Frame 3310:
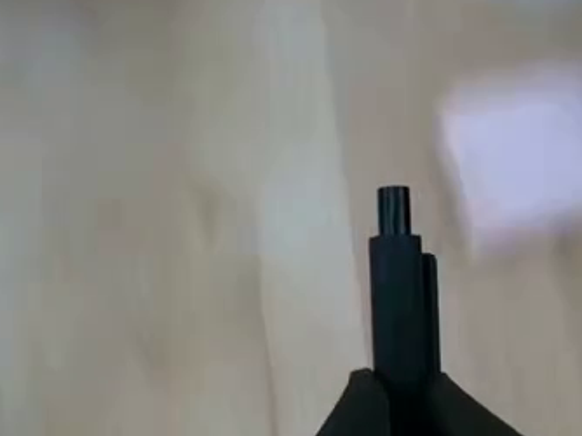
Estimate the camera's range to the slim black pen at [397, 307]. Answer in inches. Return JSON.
{"result_in": 3.9}

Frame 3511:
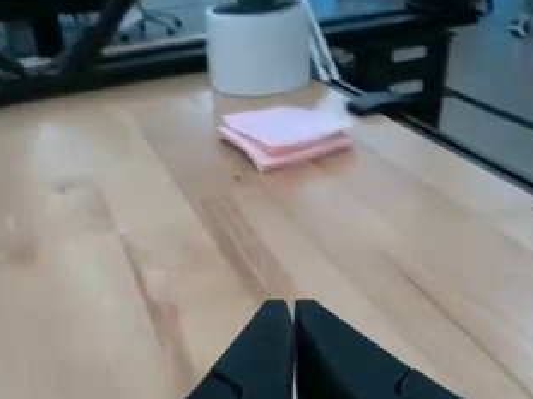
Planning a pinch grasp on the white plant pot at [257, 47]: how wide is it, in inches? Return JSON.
{"result_in": 3.8}

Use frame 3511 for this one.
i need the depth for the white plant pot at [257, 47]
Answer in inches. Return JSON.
{"result_in": 19.1}

